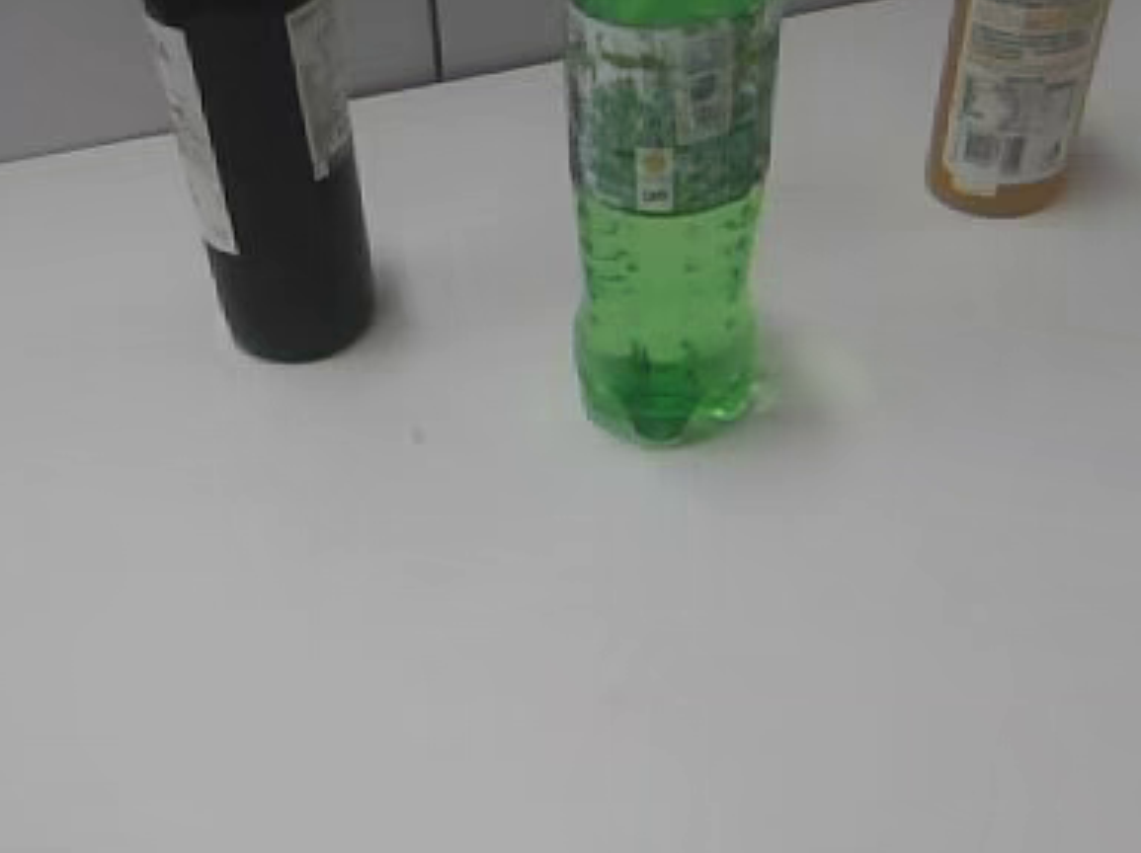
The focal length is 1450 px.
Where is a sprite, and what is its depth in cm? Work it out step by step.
Location: (665, 211)
Endpoints: (573, 195), (763, 195)
Apparent span = 763 − 573 = 190 px
Real span ≈ 5.5 cm
Distance = focal length × real span / apparent span = 1450 × 5.5 / 190 = 42.0 cm
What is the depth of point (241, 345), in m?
0.55
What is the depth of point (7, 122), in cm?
65.3
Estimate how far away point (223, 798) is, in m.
0.42
